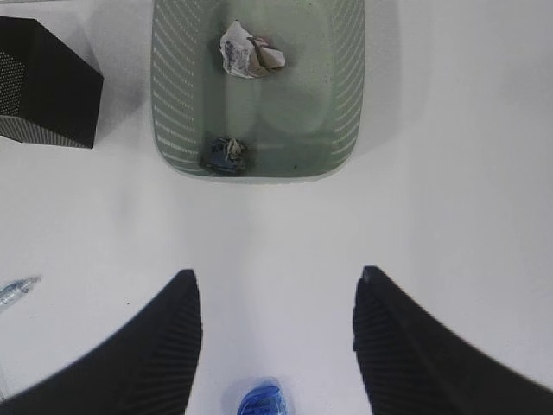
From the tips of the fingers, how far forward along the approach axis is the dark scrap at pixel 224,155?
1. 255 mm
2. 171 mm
1.
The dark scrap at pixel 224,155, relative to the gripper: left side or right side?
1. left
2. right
1.
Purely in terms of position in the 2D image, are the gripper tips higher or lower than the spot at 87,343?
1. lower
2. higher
2.
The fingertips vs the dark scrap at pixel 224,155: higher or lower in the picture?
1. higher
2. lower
2.
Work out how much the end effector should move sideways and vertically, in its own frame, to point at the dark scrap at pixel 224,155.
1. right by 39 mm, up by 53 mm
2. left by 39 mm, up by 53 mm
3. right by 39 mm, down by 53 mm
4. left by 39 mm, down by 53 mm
4.
